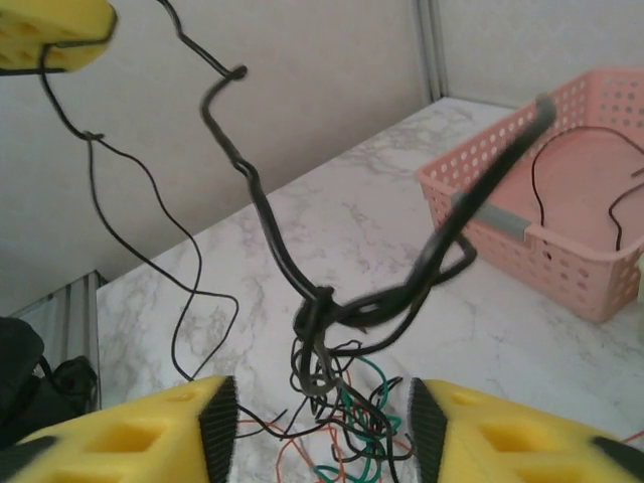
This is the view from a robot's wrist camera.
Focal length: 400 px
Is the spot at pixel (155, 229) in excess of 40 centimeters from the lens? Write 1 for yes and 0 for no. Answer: 1
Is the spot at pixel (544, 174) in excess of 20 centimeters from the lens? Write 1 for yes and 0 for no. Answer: 1
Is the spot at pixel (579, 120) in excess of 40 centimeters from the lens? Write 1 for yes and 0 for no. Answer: 1
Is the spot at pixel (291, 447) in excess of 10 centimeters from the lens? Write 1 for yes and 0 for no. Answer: 1
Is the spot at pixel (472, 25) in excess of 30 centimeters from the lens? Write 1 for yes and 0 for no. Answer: 1
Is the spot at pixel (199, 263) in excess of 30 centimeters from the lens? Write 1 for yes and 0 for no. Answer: 1
